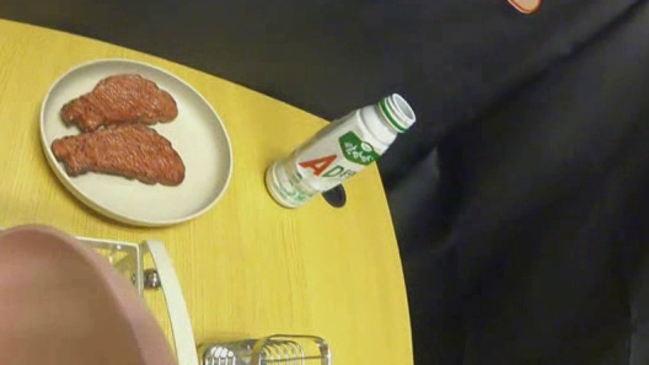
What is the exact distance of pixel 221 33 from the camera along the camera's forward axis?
0.49m

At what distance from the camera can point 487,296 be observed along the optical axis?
0.79m

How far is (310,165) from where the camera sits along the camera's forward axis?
1.442 ft

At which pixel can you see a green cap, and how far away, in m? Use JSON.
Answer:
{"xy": [396, 114], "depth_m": 0.386}

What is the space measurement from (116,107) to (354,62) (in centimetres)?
36.7

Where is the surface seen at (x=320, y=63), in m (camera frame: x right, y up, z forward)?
(0.006, 0.201, 0.584)

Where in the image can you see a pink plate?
(30,334)

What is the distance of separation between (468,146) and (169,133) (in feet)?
2.27

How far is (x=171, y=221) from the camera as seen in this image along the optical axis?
34.2 cm

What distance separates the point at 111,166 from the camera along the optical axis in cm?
32.5

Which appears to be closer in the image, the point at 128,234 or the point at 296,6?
the point at 128,234

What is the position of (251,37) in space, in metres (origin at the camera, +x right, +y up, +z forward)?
(-0.081, 0.223, 0.506)

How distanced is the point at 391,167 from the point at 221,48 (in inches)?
22.58

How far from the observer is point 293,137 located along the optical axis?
0.61 metres

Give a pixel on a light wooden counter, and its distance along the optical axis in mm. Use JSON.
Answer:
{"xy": [294, 284], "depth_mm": 450}

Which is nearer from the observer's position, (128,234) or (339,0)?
(128,234)

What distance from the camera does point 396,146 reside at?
0.88 m

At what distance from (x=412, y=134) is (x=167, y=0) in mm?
576

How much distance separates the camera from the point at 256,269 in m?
0.42

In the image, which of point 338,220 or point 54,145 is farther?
point 338,220
